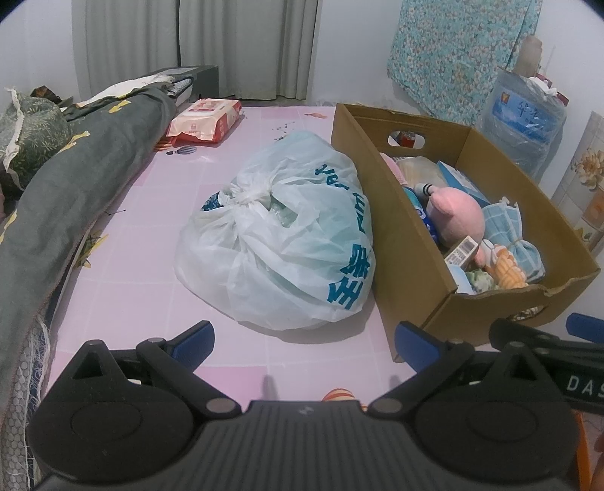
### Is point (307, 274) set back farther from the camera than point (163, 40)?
Nope.

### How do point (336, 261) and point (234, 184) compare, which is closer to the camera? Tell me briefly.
It's point (336, 261).

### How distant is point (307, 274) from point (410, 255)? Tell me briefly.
The distance is about 8.9 cm.

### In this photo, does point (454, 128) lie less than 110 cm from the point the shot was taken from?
Yep.

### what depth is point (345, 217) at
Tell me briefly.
Its depth is about 24.0 cm.

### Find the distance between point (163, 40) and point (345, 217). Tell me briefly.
Looks like 275.4 cm.

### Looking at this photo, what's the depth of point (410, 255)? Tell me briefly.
Depth: 22.8 cm.

